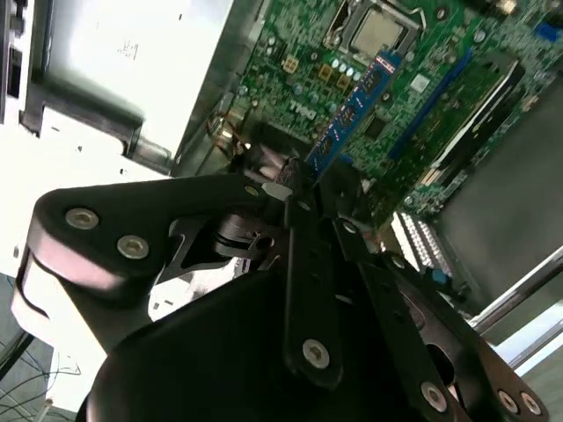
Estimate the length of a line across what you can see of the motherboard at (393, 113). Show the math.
Real size ~ 27.1 cm
Opposite edges: (228, 113), (524, 113)
Size in the image = 524 - 228 = 296 px
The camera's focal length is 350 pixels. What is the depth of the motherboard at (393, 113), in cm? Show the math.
Distance from the camera = focal length * real size / size in the image = 350 * 27.1 / 296 = 32.0 cm
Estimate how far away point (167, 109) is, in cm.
19.1
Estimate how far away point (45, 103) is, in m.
0.181
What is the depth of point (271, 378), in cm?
6.4
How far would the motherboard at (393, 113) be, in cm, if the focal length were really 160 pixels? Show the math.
Distance from the camera = focal length * real size / size in the image = 160 * 27.1 / 296 = 14.6 cm
